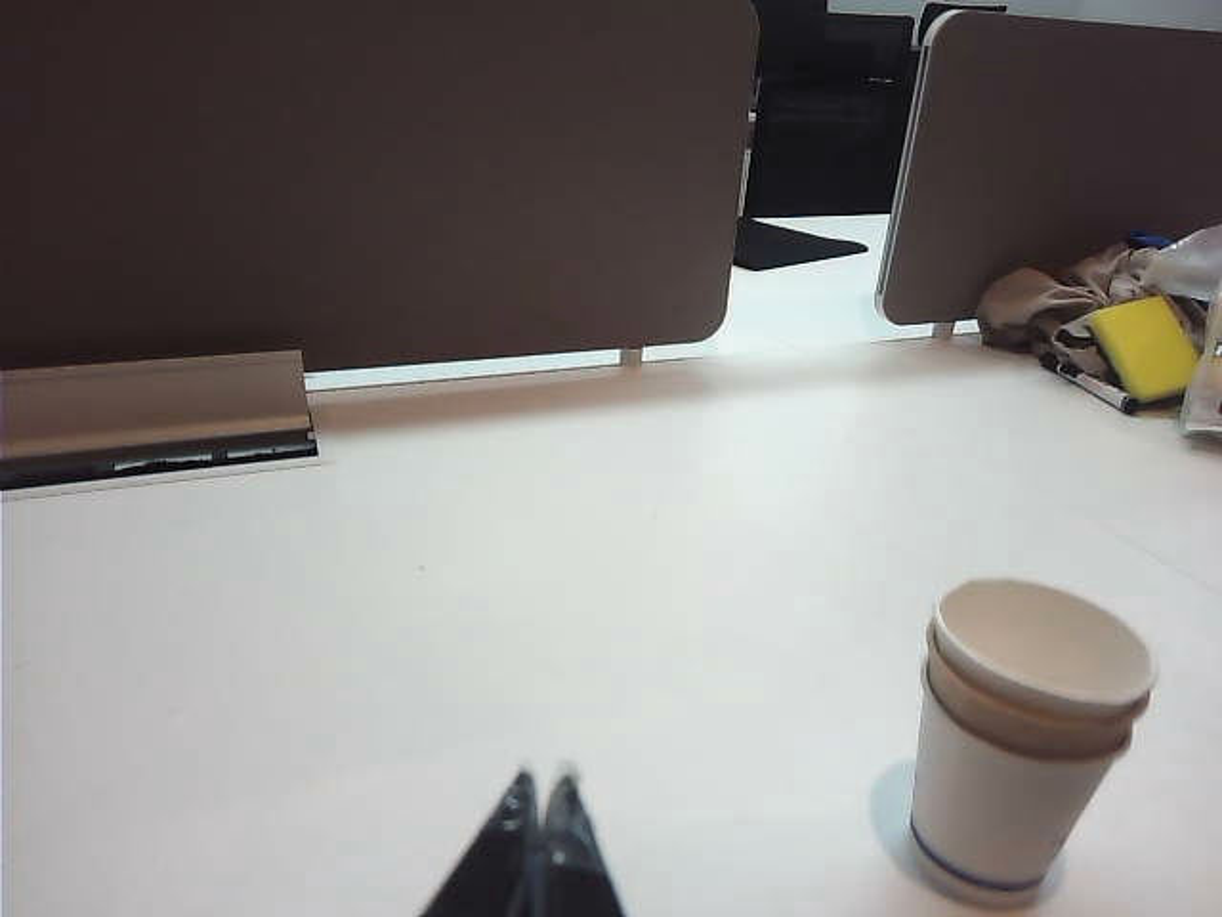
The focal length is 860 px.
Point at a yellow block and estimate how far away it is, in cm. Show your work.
Location: (1138, 333)
Endpoints: (1122, 305), (1174, 393)
Size in the image = sqrt((1174 - 1122)^2 + (393 - 305)^2) = 102 px
True size ≈ 10.1 cm
Depth = focal length * true size / size in the image = 860 * 10.1 / 102 = 85.2 cm
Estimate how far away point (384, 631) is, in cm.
47.5
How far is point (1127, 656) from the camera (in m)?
0.306
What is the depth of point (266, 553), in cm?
54.0
